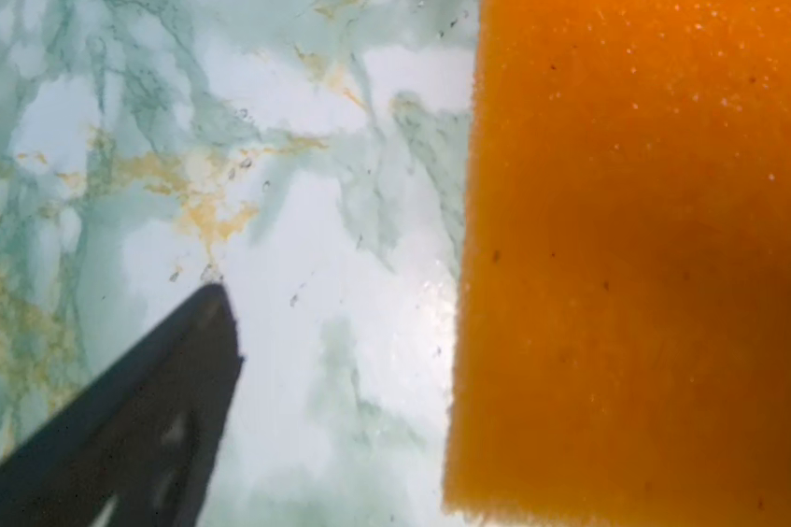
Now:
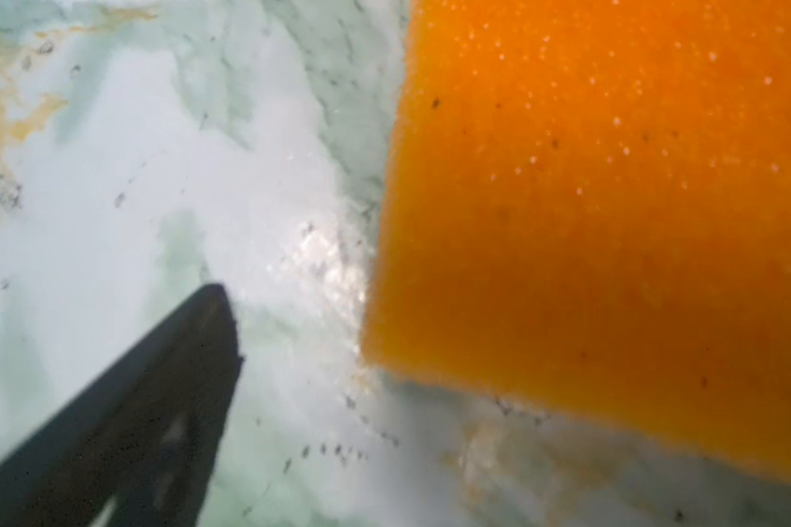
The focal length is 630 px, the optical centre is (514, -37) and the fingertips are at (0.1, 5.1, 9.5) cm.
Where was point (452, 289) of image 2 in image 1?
[525, 431]
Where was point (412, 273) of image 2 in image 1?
[487, 419]
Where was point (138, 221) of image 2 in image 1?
[306, 322]
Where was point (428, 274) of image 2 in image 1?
[502, 419]
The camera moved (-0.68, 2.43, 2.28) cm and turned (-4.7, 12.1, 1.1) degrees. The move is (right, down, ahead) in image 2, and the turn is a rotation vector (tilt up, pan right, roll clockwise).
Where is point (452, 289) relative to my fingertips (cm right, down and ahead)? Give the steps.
Match in image 1: (525, 431)
Lens distortion: small, but non-square pixels can throw off triangulation
Depth ≈ 9.7 cm
Right of the camera ≈ -1.0 cm
Down from the camera ≈ 4.7 cm
Offset = (right, down, depth) - fingertips = (-1.0, 4.7, 9.7) - (0.1, 5.1, 9.5) = (-1.1, -0.4, 0.2) cm
Is that point where the fingertips would close? yes
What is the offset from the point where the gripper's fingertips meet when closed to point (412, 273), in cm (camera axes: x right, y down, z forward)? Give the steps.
Match in image 1: (487, 419)
Lens distortion: small, but non-square pixels can throw off triangulation
Depth ≈ 9.8 cm
Right of the camera ≈ -1.6 cm
Down from the camera ≈ 4.5 cm
Offset = (right, down, depth) - fingertips = (-1.6, 4.5, 9.8) - (0.1, 5.1, 9.5) = (-1.7, -0.6, 0.3) cm
Is that point where the fingertips would close? maybe
